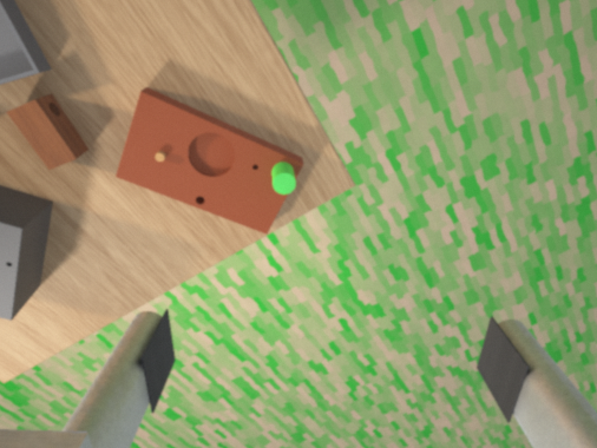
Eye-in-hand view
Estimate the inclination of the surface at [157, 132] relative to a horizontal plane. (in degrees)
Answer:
0°
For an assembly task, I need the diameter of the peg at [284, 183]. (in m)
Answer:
0.023 m
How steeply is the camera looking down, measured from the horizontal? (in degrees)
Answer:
61°
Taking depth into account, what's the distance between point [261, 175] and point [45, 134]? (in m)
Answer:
0.213 m
